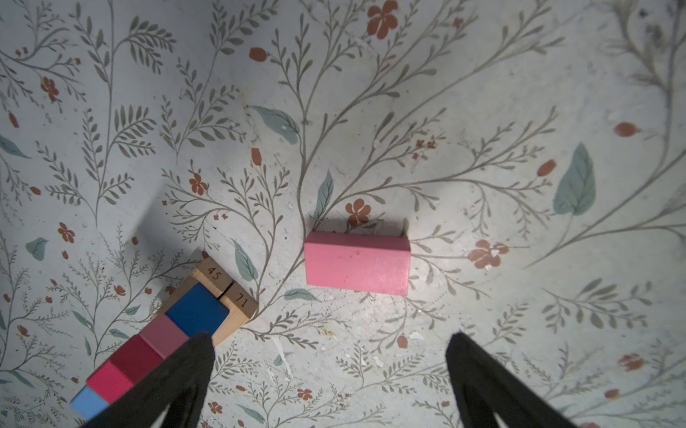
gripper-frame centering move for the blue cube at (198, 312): 8.3cm to the left and 3.8cm down.
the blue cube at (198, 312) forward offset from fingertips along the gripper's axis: 4.9cm.
